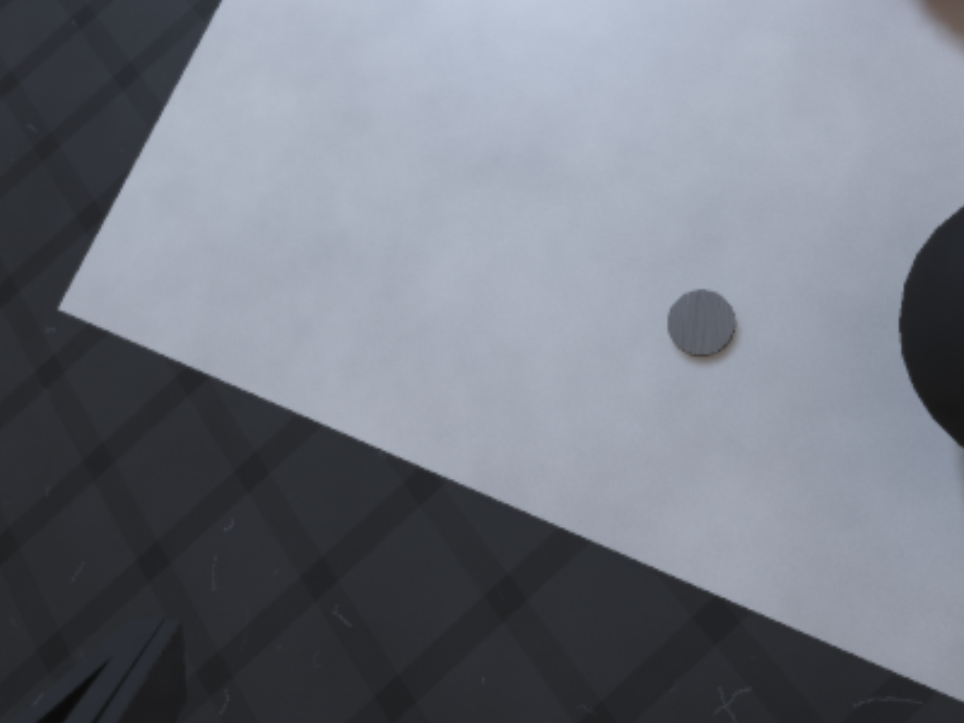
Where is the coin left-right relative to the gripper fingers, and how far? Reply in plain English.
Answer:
The left/right displacement of the coin relative to the tool tip is 4.0 centimeters right.
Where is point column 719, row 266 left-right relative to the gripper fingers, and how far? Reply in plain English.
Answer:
The left/right displacement of point column 719, row 266 relative to the tool tip is 4.6 centimeters right.
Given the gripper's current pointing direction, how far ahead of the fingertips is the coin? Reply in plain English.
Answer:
In the gripper's forward direction, the gap from the tips to the coin measures 18.5 centimeters.
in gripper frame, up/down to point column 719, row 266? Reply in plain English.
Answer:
The vertical component of point column 719, row 266's offset from the gripper axis, in the wrist image, is 0.7 centimeters up.
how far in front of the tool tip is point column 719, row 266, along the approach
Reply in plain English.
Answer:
In the gripper's forward direction, the gap from the tips to point column 719, row 266 measures 19.4 centimeters.
